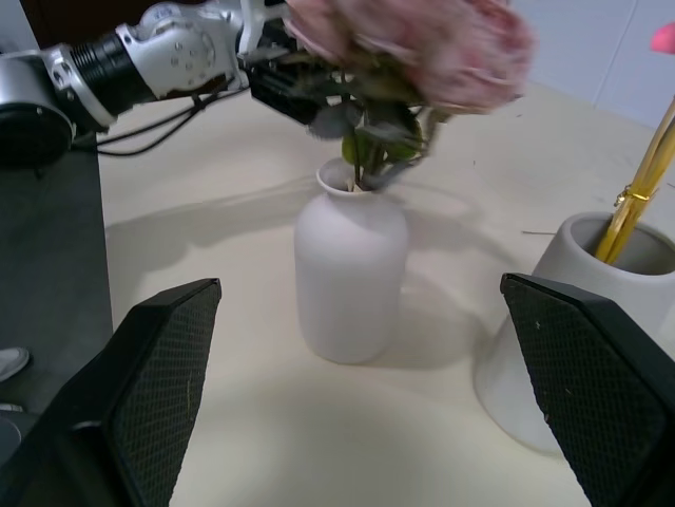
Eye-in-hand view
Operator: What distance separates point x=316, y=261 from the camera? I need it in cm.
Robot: about 25.5 cm
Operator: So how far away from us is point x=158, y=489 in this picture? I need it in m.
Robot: about 0.066 m
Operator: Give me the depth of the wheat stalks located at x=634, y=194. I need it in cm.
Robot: about 20.2 cm
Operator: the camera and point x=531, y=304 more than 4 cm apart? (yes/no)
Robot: yes
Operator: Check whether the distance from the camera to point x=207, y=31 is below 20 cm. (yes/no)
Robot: no
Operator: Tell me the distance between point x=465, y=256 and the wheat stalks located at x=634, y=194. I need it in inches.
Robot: about 7.7 in
